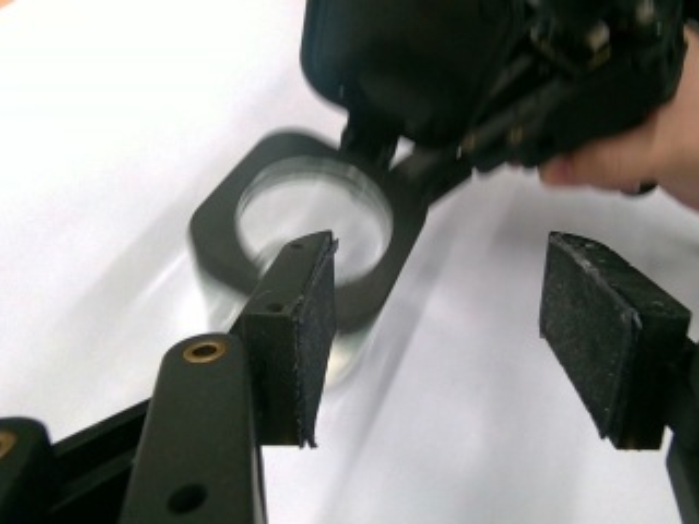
Looking through the camera, the surface at (269,164) is about 7 inches away.
The actual distance between the surface at (569,245) and the surface at (427,389) is close to 6 inches.
From the lens, the surface at (420,129) is about 7 inches away.
In camera coordinates, the surface at (569,245) has a depth of 4 inches.
The surface at (427,389) appears at a camera distance of 9 inches.
The range from the camera to the surface at (383,487) is 8 inches.
